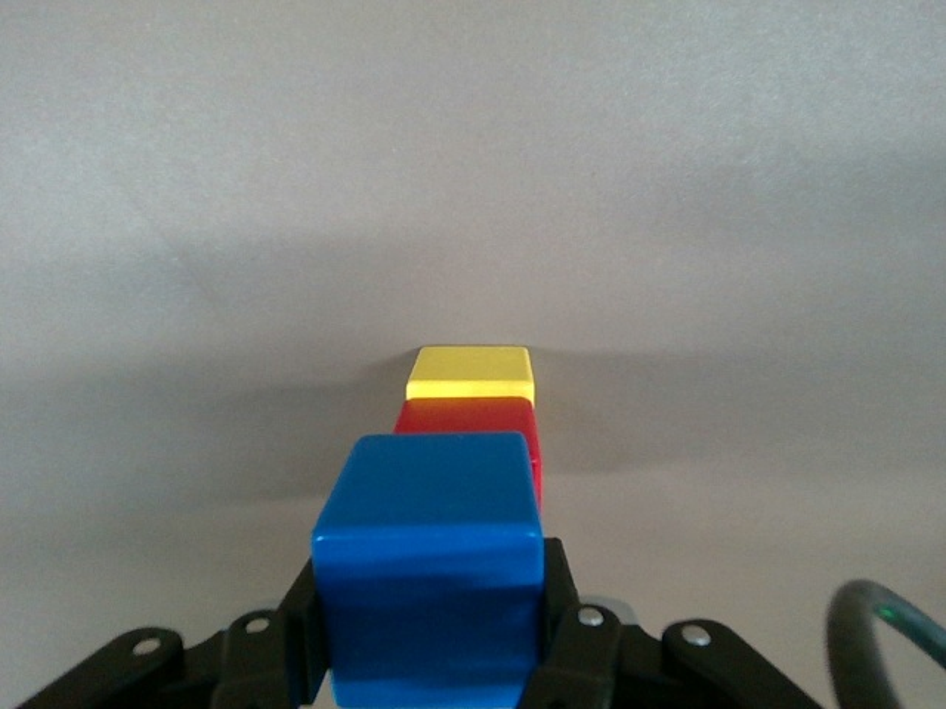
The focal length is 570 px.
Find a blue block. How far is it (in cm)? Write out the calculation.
Position in the image: (429, 554)
Endpoints: (315, 570), (543, 570)
Size in pixels = 543 - 315 = 228 px
Real size ≈ 4.9 cm
Distance = focal length · real size / size in pixels = 570 · 4.9 / 228 = 12.2 cm
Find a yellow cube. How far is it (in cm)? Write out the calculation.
Position in the image: (470, 371)
Endpoints: (413, 371), (533, 374)
Size in pixels = √((533 - 413)² + (374 - 371)²) = 120 px
Real size ≈ 4.9 cm
Distance = focal length · real size / size in pixels = 570 · 4.9 / 120 = 23.3 cm
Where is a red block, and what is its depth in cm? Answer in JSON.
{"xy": [470, 417], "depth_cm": 20.7}
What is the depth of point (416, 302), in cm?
25.8
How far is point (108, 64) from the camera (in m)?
0.231
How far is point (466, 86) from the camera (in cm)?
23.0
